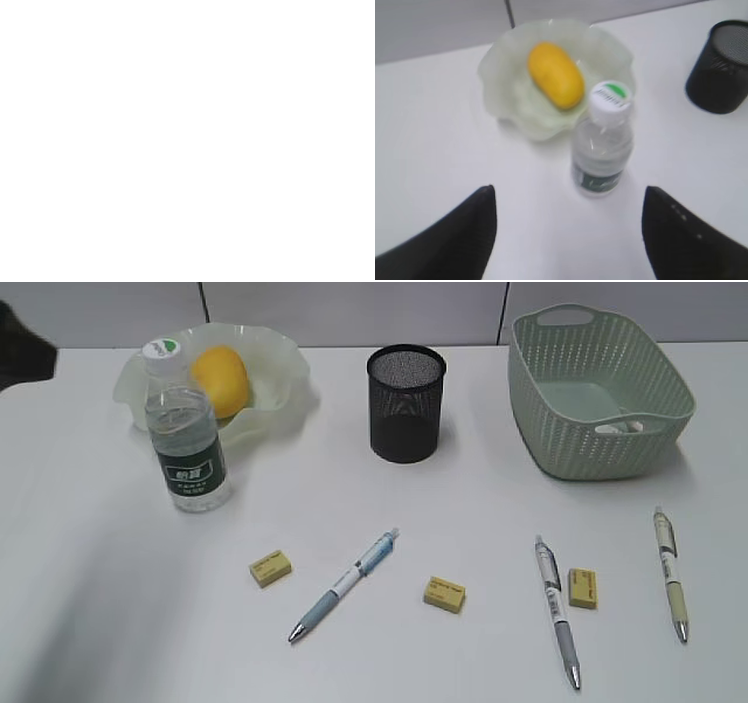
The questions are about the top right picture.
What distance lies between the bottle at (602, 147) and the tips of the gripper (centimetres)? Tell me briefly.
13.6 centimeters in a straight line.
